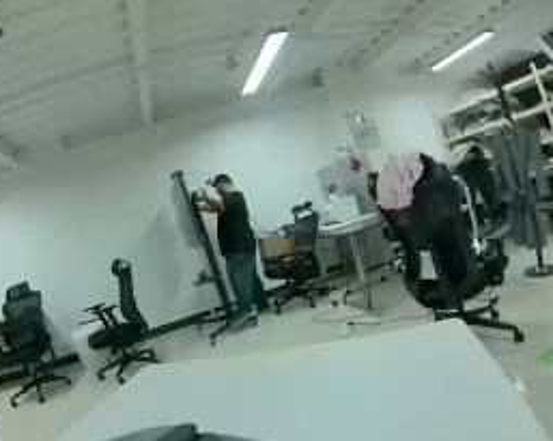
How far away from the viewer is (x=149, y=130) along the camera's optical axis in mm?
3870

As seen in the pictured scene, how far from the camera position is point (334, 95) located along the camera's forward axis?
4556 mm

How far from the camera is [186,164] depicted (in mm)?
3959

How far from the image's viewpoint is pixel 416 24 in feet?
11.522

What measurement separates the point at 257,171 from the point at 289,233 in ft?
3.721

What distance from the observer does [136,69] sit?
2700 millimetres

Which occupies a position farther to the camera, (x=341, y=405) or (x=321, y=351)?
(x=321, y=351)

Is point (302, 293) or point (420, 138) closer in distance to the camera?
point (302, 293)

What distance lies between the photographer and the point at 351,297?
323.9cm

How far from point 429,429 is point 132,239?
12.658ft

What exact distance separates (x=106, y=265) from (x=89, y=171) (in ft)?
4.019

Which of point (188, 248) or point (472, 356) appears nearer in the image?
point (472, 356)

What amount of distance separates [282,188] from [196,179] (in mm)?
1105

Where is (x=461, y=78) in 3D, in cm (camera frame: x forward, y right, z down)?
(523.5, 315.1, -239.6)

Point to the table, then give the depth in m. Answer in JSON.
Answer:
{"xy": [364, 401], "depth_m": 0.454}

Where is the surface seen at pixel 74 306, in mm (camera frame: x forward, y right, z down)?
(3336, -2443, 1020)

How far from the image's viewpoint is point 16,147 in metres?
3.158

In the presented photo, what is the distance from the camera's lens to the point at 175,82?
11.500 feet
